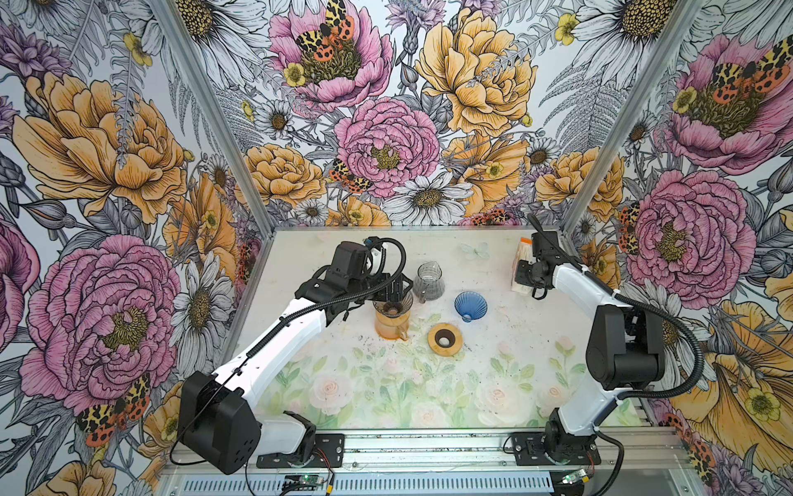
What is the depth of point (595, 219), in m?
1.109
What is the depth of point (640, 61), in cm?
83.1
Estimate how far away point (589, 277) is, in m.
0.611
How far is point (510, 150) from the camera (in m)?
1.029
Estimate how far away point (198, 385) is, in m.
0.413
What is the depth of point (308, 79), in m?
0.863
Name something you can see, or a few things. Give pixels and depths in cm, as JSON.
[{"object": "orange glass carafe", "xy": [387, 327], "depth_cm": 89.4}, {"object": "blue glass dripper", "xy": [470, 306], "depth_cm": 97.5}, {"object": "right wooden dripper ring", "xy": [445, 352], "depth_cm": 89.1}, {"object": "grey glass pitcher", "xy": [432, 287], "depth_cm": 98.9}]
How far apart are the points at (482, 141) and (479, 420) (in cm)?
81.7
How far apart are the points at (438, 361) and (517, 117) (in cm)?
76.3
